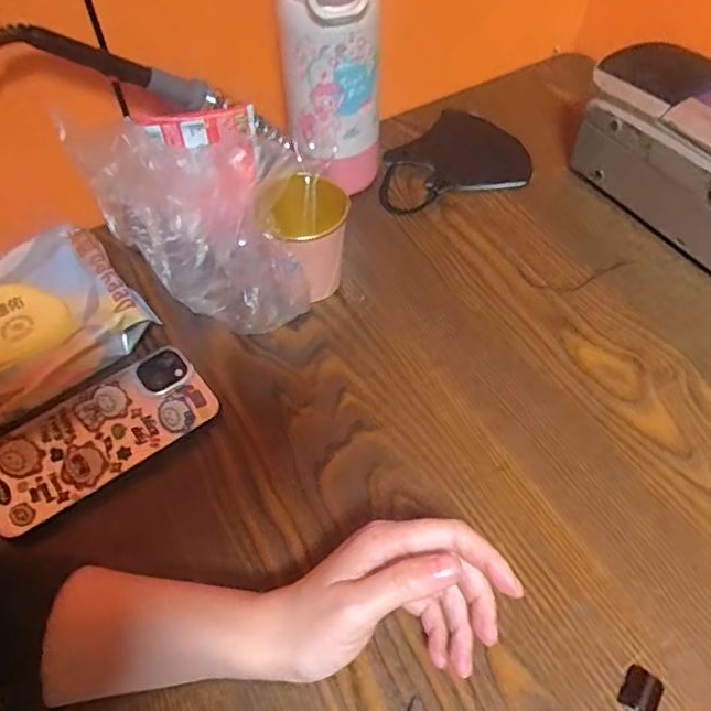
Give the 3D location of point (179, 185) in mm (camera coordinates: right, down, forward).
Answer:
(-128, -124, 464)

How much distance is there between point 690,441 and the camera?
0.41 meters

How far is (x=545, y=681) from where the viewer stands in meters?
0.33

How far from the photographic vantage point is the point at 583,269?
50.7 centimetres

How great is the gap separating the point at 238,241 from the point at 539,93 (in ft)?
1.33

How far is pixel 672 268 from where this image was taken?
0.50m

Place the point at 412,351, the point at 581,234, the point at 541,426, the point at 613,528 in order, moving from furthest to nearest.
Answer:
the point at 581,234, the point at 412,351, the point at 541,426, the point at 613,528

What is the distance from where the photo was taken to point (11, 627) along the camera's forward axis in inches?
14.62

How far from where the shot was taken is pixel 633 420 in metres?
0.42

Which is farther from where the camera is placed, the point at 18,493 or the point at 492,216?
the point at 492,216

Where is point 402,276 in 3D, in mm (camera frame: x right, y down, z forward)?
(38, -64, 509)

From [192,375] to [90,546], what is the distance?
0.13 metres

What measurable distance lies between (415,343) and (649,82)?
300 millimetres

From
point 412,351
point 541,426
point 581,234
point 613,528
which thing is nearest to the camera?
point 613,528

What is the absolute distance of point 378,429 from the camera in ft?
1.39

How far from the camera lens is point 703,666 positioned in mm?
333

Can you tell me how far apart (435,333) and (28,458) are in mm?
290

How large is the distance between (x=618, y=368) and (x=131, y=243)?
14.51 inches

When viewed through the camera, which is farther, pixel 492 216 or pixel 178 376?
pixel 492 216

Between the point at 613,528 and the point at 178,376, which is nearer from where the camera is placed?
the point at 613,528

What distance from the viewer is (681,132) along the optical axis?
462mm

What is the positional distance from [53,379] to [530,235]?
0.38 metres

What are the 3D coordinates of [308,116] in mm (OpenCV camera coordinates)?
(-37, -187, 498)
